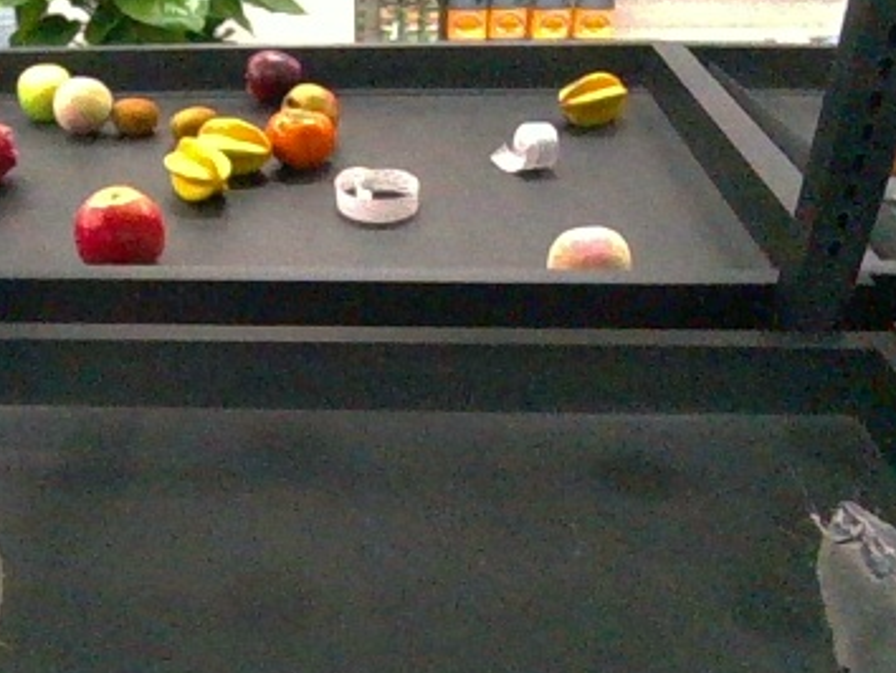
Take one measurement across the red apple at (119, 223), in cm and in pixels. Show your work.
Real size ~ 9.0 cm
Opposite edges: (74, 226), (162, 222)
Apparent size = sqrt((162 - 74)**2 + (226 - 222)**2) = 88 px
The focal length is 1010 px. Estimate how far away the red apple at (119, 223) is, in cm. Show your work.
Distance from the camera = focal length * real size / apparent size = 1010 * 9.0 / 88 = 103.3 cm
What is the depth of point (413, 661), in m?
0.625
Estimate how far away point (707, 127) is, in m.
1.227
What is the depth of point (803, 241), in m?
0.795
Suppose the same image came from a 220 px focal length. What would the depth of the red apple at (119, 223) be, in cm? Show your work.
Distance from the camera = focal length * real size / apparent size = 220 * 9.0 / 88 = 22.5 cm
